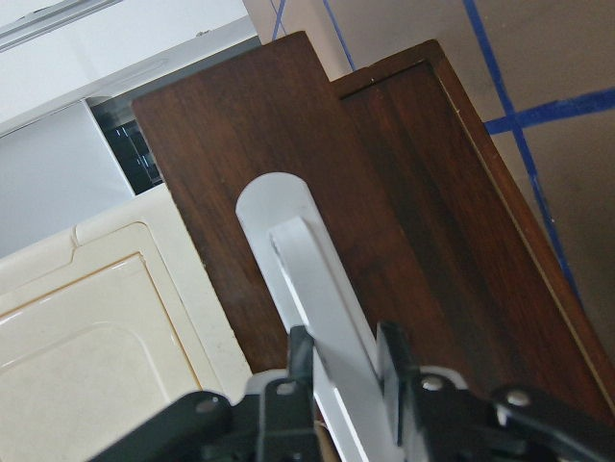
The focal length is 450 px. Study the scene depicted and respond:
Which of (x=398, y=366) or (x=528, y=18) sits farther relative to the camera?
(x=528, y=18)

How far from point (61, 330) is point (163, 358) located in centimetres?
6.6

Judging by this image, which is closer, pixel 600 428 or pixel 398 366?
pixel 600 428

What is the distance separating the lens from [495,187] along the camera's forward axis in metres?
0.305

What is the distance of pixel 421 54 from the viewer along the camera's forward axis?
1.026 feet

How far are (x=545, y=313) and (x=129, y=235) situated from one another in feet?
0.908

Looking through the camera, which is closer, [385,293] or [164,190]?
[385,293]

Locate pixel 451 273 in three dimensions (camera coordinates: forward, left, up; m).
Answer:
(0.297, -0.089, -0.029)

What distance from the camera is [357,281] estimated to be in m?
0.195

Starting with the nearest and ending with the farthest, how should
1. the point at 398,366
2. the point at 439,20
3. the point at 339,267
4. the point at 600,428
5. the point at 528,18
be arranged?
1. the point at 600,428
2. the point at 398,366
3. the point at 339,267
4. the point at 528,18
5. the point at 439,20

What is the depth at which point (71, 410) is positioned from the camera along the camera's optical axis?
27.8 centimetres

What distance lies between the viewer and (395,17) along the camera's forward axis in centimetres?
35.8

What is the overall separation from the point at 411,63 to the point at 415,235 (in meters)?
0.120

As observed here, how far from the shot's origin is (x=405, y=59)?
12.29 inches

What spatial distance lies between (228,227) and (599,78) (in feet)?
0.597

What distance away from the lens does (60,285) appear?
0.281 meters

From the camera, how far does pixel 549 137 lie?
25.6 cm

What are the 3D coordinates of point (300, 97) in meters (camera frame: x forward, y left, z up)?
(0.192, 0.006, 0.056)

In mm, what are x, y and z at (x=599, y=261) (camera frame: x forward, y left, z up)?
(266, -168, -19)

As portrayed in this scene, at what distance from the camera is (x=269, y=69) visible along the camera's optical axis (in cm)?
19.1

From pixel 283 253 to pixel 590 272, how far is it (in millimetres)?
220

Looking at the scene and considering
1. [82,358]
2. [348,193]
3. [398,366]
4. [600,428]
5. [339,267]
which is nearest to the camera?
[600,428]
